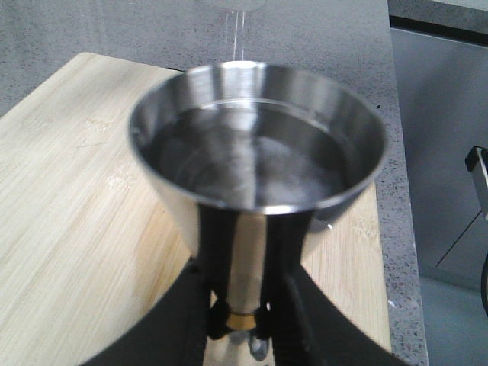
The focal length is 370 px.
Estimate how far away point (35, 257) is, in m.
0.201
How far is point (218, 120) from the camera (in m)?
0.116
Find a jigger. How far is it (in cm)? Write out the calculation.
Location: (256, 152)
Edge pixels: (245, 61), (245, 332)
Apparent size = 332 - 61 = 271 px
True size ≈ 7.8 cm
Distance from the camera = focal length · true size / apparent size = 370 · 7.8 / 271 = 10.6 cm
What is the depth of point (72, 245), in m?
0.208
